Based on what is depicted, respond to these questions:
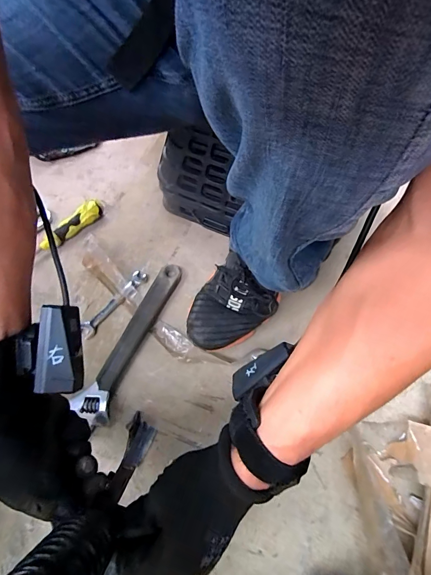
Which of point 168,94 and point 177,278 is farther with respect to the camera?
point 177,278

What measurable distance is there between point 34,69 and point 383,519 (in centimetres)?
59.3

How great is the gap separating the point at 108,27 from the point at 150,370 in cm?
39.5

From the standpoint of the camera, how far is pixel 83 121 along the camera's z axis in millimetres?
373

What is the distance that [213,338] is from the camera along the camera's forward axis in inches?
17.78

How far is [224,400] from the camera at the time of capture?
45.6 cm

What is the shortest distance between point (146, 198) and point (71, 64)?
299 millimetres

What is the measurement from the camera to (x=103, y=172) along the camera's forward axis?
0.649 meters

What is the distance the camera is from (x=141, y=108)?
15.21 inches

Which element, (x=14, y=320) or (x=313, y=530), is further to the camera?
(x=313, y=530)

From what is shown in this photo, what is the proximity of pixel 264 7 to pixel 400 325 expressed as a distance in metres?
0.172

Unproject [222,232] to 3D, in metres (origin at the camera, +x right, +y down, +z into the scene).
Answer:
(0.011, -0.096, 0.587)

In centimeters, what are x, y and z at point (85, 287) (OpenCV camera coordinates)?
(-20.3, 0.0, 53.0)

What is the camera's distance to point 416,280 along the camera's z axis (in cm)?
18.5

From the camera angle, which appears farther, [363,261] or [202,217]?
[202,217]

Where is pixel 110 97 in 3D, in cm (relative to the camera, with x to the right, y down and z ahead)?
(-11.1, -20.0, 35.8)

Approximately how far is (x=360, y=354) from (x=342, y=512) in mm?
308

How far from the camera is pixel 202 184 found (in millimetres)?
521

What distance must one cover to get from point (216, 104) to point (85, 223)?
44.7 cm

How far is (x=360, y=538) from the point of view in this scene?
1.285 feet

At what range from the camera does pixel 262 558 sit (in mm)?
380

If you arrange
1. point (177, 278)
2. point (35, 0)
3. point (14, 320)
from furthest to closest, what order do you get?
point (177, 278)
point (35, 0)
point (14, 320)

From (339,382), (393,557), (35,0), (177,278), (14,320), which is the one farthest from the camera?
(177,278)
